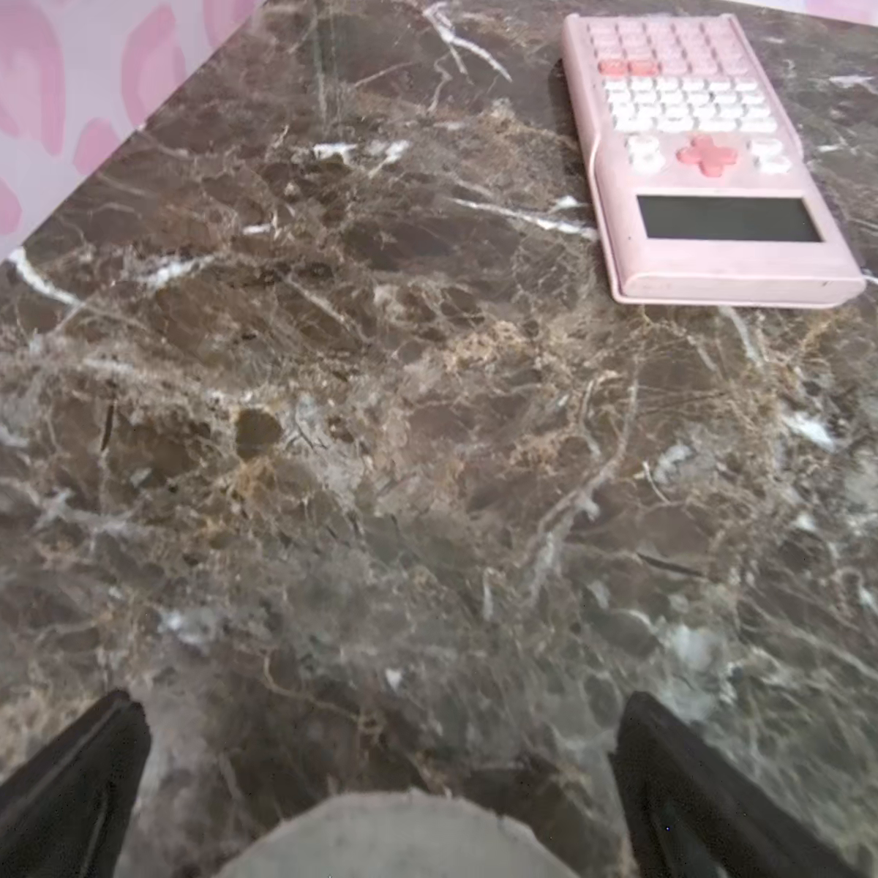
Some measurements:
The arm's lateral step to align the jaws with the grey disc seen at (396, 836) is 4 mm right.
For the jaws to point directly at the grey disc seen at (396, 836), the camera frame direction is down.
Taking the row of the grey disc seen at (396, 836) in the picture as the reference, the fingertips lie above it.
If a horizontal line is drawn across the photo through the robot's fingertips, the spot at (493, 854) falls below it.
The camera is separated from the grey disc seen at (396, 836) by 110 mm.
